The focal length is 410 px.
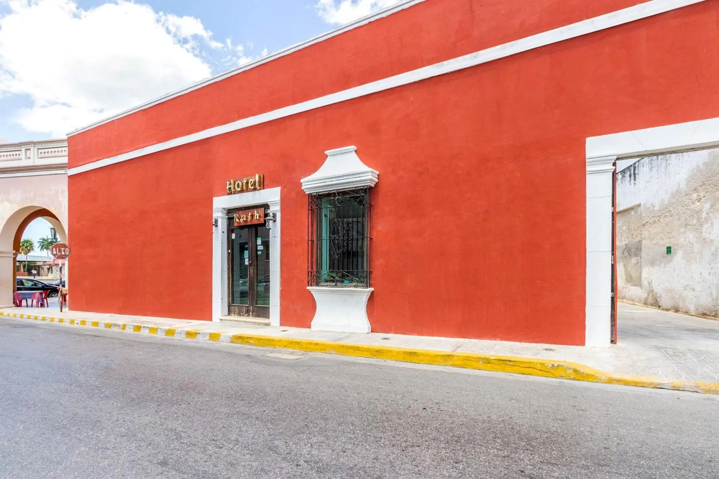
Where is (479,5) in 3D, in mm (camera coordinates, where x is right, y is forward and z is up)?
(2035, 6957, 3967)

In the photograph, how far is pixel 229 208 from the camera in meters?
10.2

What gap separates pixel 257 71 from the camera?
970 cm

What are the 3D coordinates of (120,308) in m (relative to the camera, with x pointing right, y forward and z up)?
(-7.16, 12.32, -2.08)

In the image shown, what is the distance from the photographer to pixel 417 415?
148 inches

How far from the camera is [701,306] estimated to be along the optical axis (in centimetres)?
914

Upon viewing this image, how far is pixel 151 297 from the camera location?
37.8 ft

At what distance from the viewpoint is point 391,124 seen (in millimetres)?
7805

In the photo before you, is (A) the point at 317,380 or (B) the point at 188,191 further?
(B) the point at 188,191

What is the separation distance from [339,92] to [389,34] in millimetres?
1450

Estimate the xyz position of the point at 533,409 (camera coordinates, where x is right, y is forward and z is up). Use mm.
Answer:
(1654, 3910, -1619)

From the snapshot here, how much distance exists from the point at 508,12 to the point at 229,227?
758 centimetres

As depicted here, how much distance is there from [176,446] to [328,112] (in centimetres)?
694

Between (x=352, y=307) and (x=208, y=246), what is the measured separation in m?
4.51

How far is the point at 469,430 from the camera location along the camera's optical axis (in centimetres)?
340

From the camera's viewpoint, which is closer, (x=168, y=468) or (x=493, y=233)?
(x=168, y=468)

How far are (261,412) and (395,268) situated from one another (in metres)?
4.26

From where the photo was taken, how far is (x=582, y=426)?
3479mm

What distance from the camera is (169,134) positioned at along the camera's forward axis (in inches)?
448

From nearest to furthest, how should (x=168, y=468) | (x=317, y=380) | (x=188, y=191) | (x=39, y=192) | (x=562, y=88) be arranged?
(x=168, y=468), (x=317, y=380), (x=562, y=88), (x=188, y=191), (x=39, y=192)

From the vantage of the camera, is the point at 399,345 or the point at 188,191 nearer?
the point at 399,345

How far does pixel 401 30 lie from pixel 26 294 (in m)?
18.6

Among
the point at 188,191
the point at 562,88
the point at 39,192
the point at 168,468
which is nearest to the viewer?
the point at 168,468
